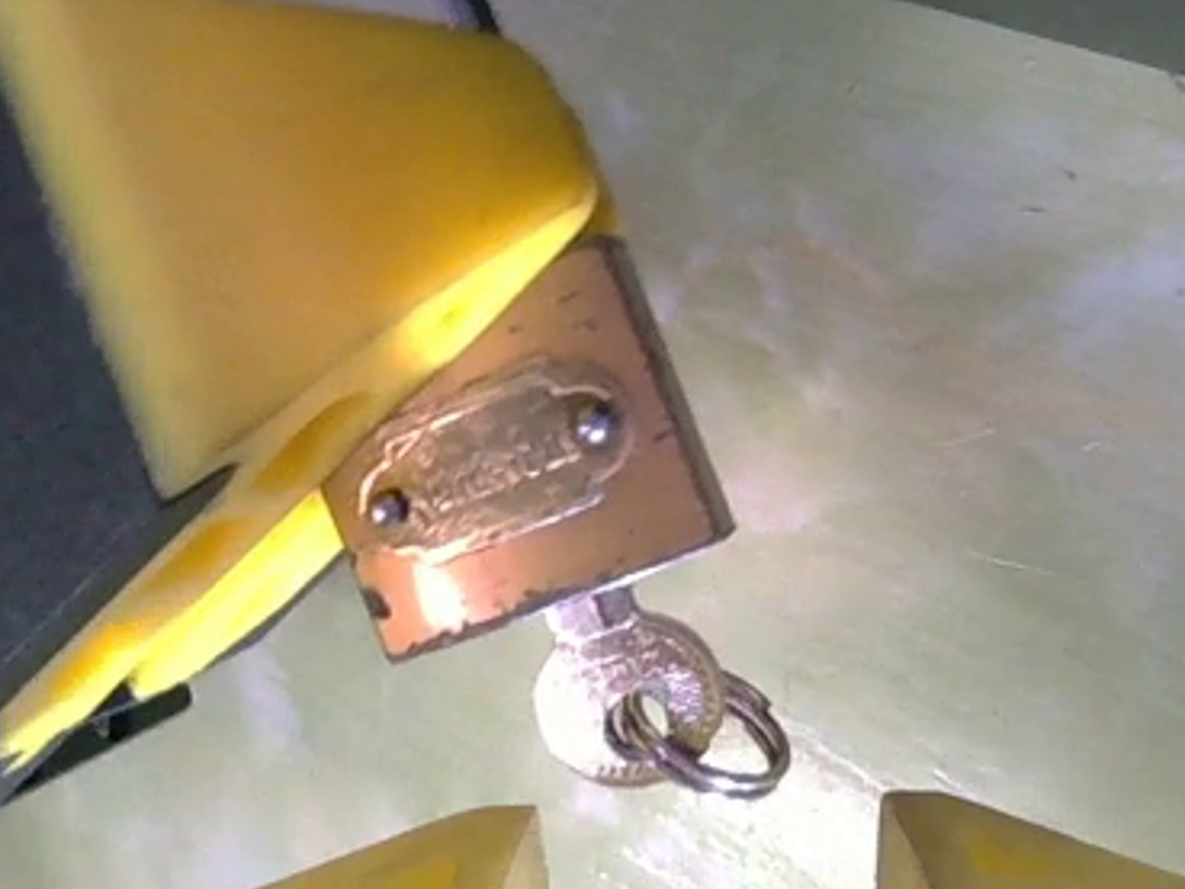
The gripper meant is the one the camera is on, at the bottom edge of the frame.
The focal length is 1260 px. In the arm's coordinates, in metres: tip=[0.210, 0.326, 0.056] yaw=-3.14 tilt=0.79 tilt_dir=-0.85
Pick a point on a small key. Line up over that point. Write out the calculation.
Small key: pixel (618, 649)
Spot straight below the gripper: (944, 766)
Error right in the picture ≈ -0.009 m
Error up in the picture ≈ 0.015 m
Picture right, in the arm's axes = (cos(yaw), sin(yaw)) = (cos(-3.14), sin(-3.14)) = (-1.000, -0.002)
Picture up, in the arm's axes = (-sin(yaw), cos(yaw)) = (0.002, -1.000)
Move = error right * picture right + error up * picture up = -0.009 * (-1.000, -0.002) + 0.015 * (0.002, -1.000) = (0.009, -0.015) m
Goal = tip + move = (0.210, 0.326) + (0.009, -0.015) = (0.219, 0.311) m
Length of the move = sqrt(0.009^2 + (-0.015)^2) = 0.017 m
Lined up to begin with (within 0.02 m)? 0.017 < 0.02, so yes
